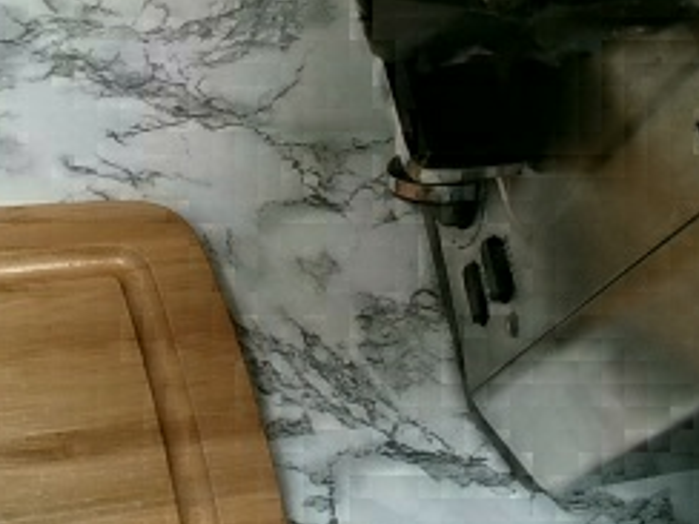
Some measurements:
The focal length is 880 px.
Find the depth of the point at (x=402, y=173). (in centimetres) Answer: About 22.7 cm.
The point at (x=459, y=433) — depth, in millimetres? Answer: I'd estimate 262 mm.
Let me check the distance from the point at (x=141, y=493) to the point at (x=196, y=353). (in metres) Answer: Best guess: 0.039 m.
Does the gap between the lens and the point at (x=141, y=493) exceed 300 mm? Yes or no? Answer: no
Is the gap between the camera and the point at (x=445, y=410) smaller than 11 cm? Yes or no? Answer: no
